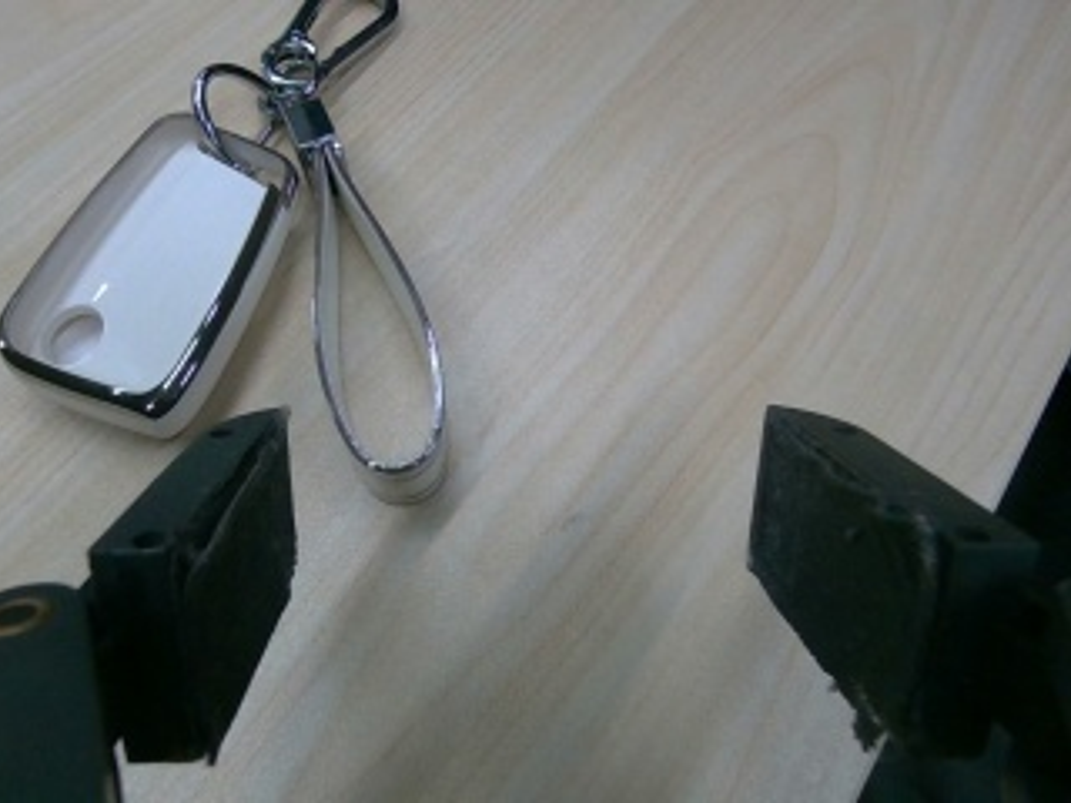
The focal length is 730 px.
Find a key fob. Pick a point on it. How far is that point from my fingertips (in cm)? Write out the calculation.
Where the fingertips would meet: pixel (530, 450), depth ≈ 11.4 cm
Key fob: pixel (125, 316), depth ≈ 13.7 cm
Forward = object depth - fingertip depth = 13.7 - 11.4 = 2.3 cm
Right of the fingertips ≈ -7.5 cm
Down from the fingertips ≈ -2.4 cm
Distance = √(forward² + right² + down²) = √(2.3² + (-7.5)² + (-2.4)²) = 8.2 cm
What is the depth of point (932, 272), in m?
0.148
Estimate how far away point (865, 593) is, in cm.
7.3
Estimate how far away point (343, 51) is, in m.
0.174
